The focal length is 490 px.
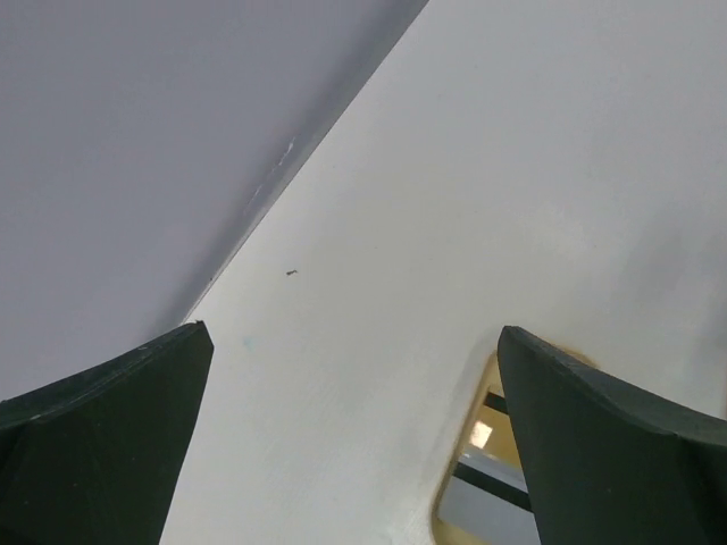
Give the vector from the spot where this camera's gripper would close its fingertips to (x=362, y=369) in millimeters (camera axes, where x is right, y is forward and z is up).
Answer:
(2, 315, -73)

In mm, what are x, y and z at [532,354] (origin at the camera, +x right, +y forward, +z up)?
(41, 118, -20)

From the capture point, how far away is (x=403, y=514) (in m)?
0.411

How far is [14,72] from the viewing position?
0.303 metres

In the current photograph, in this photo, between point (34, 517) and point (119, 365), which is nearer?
point (34, 517)

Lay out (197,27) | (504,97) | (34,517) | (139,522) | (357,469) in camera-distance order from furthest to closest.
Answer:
(504,97), (357,469), (197,27), (139,522), (34,517)

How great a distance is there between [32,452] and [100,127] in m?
0.355

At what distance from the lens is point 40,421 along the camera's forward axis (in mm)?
76

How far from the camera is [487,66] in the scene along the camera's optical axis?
0.559m

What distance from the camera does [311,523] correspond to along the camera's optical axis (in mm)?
425

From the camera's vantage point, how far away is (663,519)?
0.209ft

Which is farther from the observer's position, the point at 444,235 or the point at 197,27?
the point at 444,235

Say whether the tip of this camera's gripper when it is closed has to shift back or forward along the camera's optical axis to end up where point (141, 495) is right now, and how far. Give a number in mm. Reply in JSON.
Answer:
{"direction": "back", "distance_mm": 43}

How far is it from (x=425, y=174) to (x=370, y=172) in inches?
2.38

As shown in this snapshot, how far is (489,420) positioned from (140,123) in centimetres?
37.5

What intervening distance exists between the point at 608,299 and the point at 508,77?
27.1 centimetres

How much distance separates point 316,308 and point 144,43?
0.270 m

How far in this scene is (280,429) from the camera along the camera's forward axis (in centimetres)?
46.2

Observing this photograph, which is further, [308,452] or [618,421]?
[308,452]

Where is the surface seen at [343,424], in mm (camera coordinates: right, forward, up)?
(-18, 450, -139)

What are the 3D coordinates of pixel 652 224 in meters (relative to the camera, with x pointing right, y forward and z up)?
(0.269, 0.452, 0.045)

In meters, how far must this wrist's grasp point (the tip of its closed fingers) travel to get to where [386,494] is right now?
0.322

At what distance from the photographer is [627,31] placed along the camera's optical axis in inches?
21.00

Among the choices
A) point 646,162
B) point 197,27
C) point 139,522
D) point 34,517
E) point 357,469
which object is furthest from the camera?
point 646,162

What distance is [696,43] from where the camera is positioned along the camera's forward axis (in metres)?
0.509

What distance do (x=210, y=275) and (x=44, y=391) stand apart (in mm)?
468

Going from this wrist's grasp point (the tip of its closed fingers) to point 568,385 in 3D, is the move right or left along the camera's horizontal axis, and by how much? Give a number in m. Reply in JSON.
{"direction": "right", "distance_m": 0.043}
